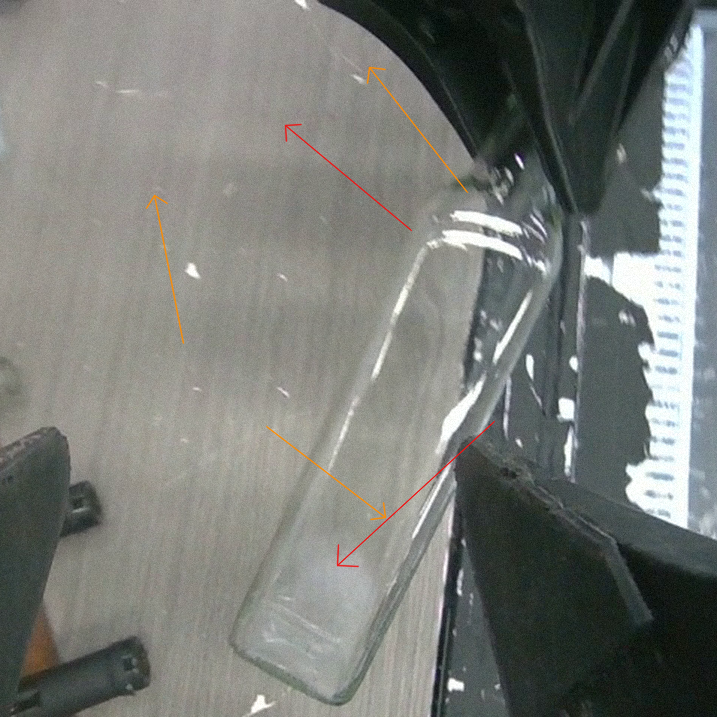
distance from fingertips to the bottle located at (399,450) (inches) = 3
